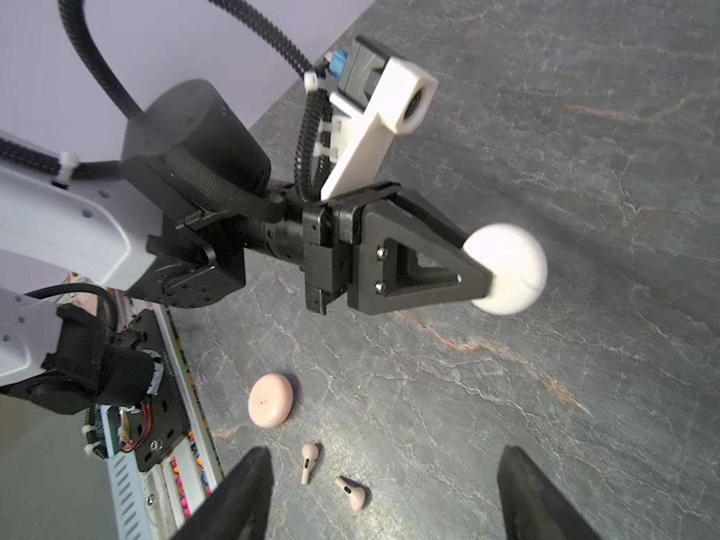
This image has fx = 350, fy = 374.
In this picture, how far from the camera is the pink puck at (272, 390)?
A: 356 mm B: 252 mm
-> A
Is the white earbud at (310, 451) still farther away than 77 mm along the line the tool tip is pointing?
A: Yes B: No
-> A
Does reaching the white earbud at (310, 451) mean moving the hand left or right?
A: left B: right
-> A
Which way, and how far, should the hand shift sideways to be centered on the pink puck at (272, 390)?
A: right: 113 mm B: left: 113 mm
-> B
